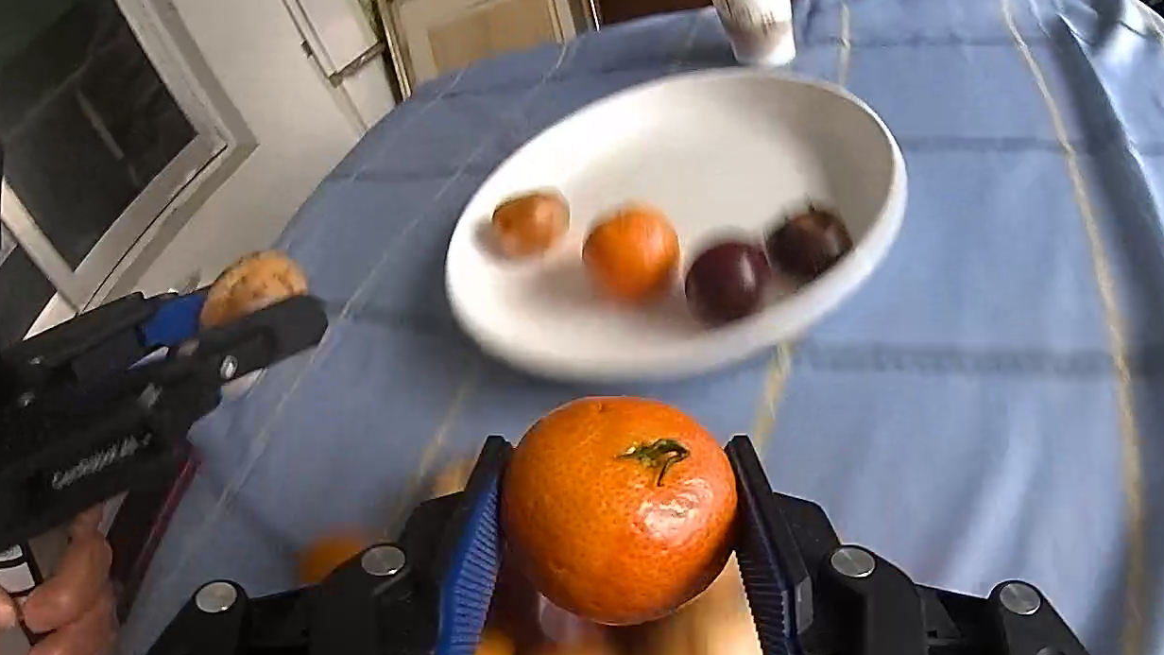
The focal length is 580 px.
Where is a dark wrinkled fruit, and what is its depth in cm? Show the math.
Location: (729, 276)
Edge pixels: (685, 282), (767, 282)
Apparent size = 767 − 685 = 82 px
Real size ≈ 3.5 cm
Distance from the camera = focal length × real size / apparent size = 580 × 3.5 / 82 = 24.8 cm
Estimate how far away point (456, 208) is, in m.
0.441
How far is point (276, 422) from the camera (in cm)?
33.8
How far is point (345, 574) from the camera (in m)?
0.072
